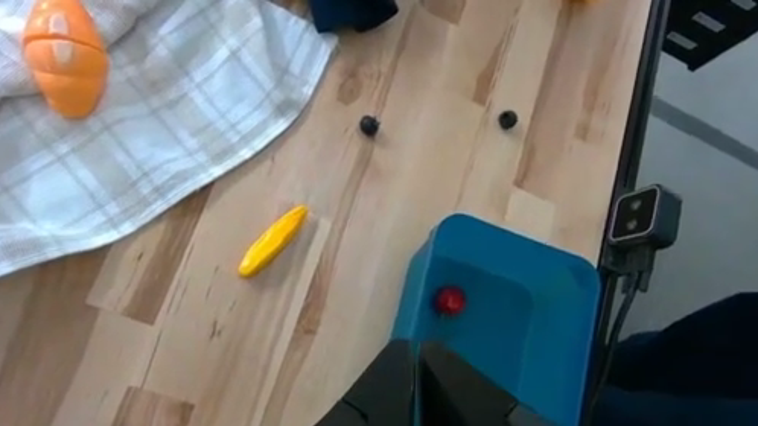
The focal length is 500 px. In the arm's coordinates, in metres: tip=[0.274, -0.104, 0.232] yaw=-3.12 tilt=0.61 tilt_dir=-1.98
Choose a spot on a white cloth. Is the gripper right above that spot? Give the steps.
White cloth: pixel (20, 184)
Spot straight below the gripper: (296, 373)
Error right in the image ≈ -0.180 m
Error up in the image ≈ 0.119 m
Image right, in the arm's axes = (cos(yaw), sin(yaw)) = (cos(-3.12), sin(-3.12)) = (-1.000, -0.022)
Image up, in the arm's axes = (-sin(yaw), cos(yaw)) = (0.022, -1.000)
Move = error right × image right + error up × image up = -0.180 × (-1.000, -0.022) + 0.119 × (0.022, -1.000) = (0.183, -0.115) m
New position = tip + move = (0.274, -0.104) + (0.183, -0.115) = (0.457, -0.219) m
Distance to move = √(0.183² + (-0.115)²) = 0.216 m
Lined up (within 0.02 m)? 0.216 ≥ 0.02, so no
